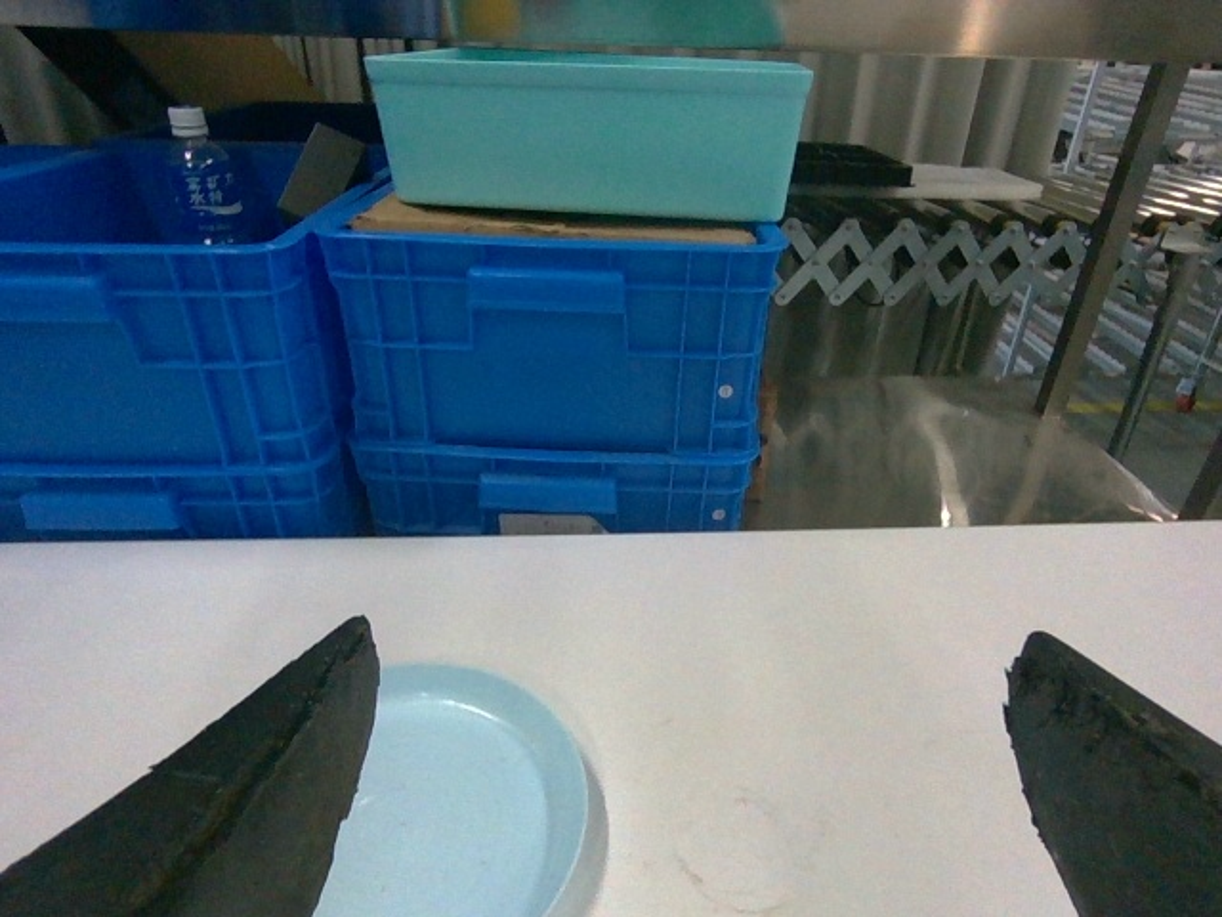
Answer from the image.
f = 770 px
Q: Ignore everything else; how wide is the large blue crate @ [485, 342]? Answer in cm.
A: To fit around the large blue crate @ [485, 342], the fingers should spread 15.3 cm.
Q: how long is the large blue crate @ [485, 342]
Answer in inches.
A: Judging from the image, the large blue crate @ [485, 342] is about 11.4 in long.
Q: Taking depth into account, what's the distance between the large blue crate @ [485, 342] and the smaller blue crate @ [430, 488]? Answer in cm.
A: The estimated distance from the smaller blue crate @ [430, 488] to the large blue crate @ [485, 342] is 12.7 cm.
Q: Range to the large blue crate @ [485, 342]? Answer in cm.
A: In this image, the depth of the large blue crate @ [485, 342] is roughly 53.0 cm.
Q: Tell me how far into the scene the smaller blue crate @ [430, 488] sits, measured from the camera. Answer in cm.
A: The range from the camera to the smaller blue crate @ [430, 488] is 58.7 cm.
